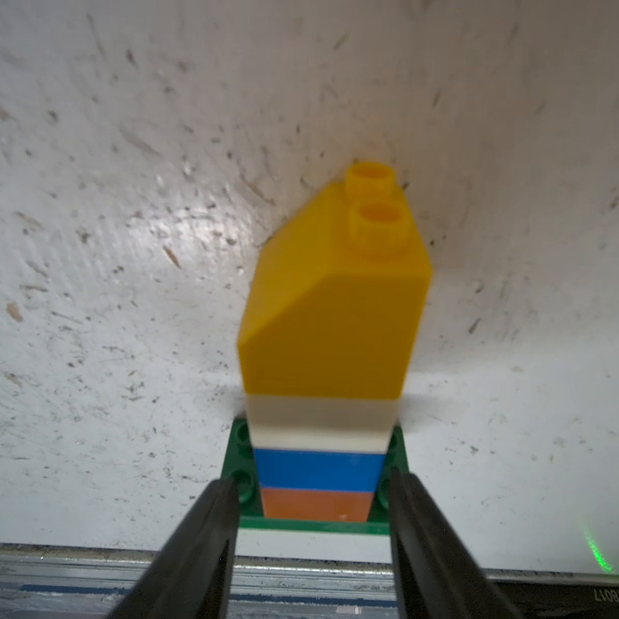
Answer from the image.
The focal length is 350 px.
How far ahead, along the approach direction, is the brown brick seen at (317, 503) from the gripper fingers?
about 7 millimetres

